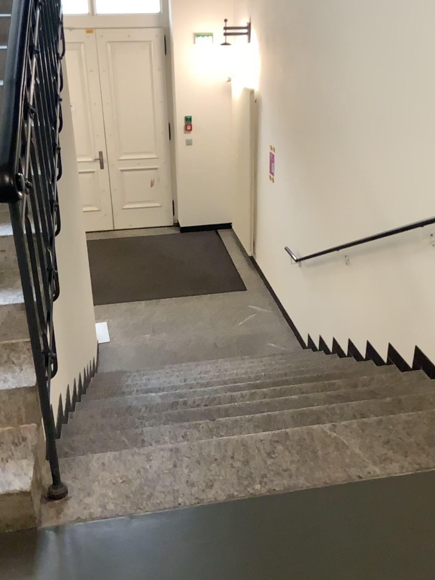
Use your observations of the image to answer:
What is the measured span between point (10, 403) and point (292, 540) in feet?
3.23

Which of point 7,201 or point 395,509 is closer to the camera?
point 7,201

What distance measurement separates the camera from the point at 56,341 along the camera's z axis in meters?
3.49

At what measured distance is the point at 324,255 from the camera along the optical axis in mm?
4754

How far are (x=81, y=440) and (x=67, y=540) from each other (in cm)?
61

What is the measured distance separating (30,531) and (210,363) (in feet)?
8.57

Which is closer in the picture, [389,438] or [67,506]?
[67,506]

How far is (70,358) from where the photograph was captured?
345cm

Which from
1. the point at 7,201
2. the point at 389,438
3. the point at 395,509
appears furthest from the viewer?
the point at 389,438

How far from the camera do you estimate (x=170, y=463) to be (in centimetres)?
212

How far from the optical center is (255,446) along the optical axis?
2.18 meters

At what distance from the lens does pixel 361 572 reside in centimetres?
171

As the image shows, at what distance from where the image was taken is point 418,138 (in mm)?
3144

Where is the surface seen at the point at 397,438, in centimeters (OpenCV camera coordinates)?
(64, 53, 218)

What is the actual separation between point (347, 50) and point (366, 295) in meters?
1.65

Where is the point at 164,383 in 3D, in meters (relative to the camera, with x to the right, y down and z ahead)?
(-0.32, 0.57, 3.76)

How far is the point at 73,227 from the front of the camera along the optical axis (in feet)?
13.2

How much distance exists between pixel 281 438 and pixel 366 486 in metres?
0.35

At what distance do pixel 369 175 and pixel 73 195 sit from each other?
199 cm

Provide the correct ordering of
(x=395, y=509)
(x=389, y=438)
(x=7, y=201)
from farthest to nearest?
1. (x=389, y=438)
2. (x=395, y=509)
3. (x=7, y=201)

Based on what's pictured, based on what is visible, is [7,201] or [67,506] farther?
[67,506]

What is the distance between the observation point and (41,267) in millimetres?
1631

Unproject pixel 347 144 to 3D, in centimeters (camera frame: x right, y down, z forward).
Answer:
(89, -100, 409)
